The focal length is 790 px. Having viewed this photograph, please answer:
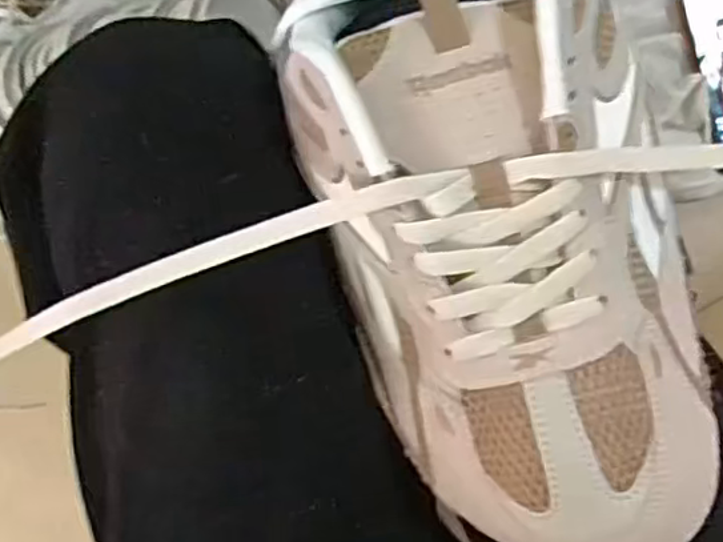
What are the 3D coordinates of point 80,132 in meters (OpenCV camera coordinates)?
(-0.105, -0.052, 0.303)

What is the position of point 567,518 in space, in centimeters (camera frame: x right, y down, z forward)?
(6.8, 8.1, 25.6)

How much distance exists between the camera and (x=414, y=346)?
11.10 inches

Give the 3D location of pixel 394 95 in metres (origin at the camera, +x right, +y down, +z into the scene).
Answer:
(0.012, -0.058, 0.261)

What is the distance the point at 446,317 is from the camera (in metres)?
0.265

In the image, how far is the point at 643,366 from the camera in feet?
0.863

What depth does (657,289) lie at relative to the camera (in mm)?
273

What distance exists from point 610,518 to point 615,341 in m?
0.057

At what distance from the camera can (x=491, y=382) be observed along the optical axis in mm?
264

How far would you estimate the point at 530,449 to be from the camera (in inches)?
10.15

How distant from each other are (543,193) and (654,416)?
3.28 inches

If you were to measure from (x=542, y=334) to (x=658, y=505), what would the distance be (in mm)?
66

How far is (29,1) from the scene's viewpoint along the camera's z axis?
64.9cm

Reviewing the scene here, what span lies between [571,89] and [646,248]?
67 millimetres

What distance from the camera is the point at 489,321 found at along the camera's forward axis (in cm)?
26.3

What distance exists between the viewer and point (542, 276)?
259 millimetres
